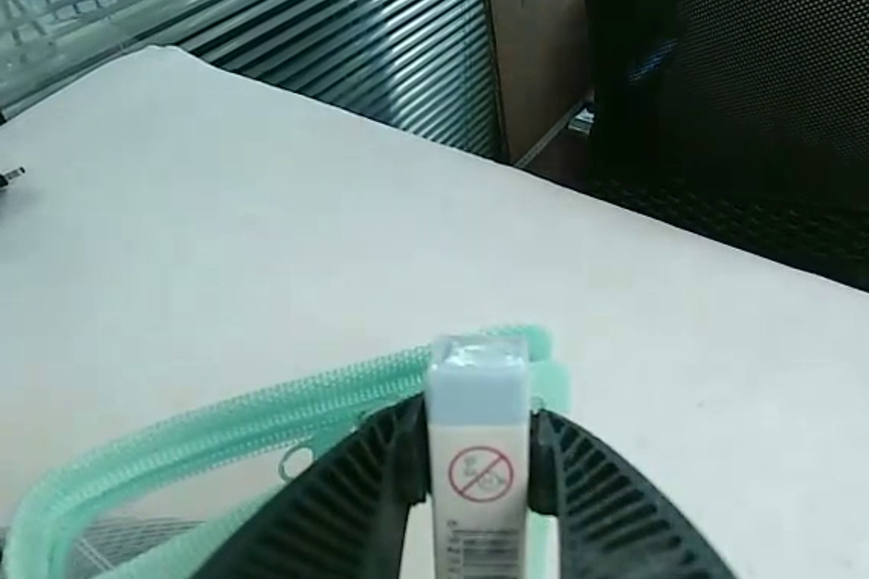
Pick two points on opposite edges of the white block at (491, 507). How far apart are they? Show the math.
Real size ≈ 1.7 cm
Edges: (432, 507), (526, 507)
Size in the image = 526 − 432 = 94 px
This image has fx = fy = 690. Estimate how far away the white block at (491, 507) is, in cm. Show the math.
Distance = focal length × real size ÷ size in the image = 690 × 1.7 ÷ 94 = 12.5 cm
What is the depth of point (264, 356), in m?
0.426
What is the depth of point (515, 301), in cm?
45.6
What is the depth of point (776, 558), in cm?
34.3
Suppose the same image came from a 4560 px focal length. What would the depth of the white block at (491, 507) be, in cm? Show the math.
Distance = focal length × real size ÷ size in the image = 4560 × 1.7 ÷ 94 = 82.5 cm
